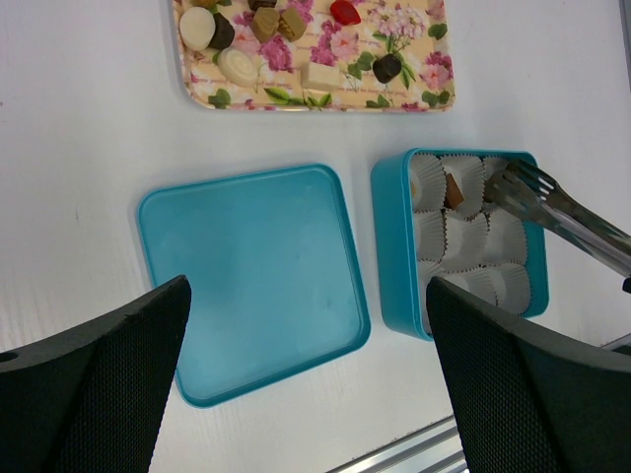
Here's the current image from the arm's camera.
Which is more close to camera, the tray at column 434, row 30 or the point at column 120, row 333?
The point at column 120, row 333
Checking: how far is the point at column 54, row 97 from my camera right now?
29.0 cm
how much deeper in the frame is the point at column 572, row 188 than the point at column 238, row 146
19.4 cm
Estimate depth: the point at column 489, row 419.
9.8 cm
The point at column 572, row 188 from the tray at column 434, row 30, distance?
30.0 cm
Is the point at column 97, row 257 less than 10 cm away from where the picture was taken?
Nope
